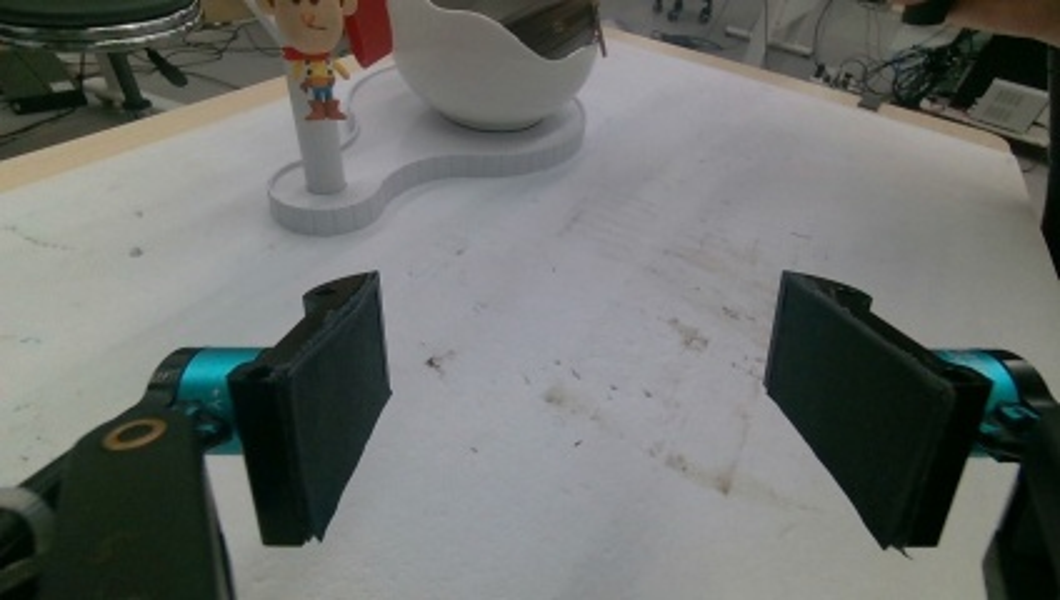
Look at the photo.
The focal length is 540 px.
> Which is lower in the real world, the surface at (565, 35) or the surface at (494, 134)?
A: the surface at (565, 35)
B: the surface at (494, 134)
B
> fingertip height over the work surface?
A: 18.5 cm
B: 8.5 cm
B
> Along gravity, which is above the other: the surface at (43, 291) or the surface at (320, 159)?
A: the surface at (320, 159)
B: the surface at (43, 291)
A
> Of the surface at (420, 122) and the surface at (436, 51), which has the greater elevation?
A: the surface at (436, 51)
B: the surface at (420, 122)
A
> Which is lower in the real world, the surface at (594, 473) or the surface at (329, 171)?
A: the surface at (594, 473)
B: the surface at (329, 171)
A
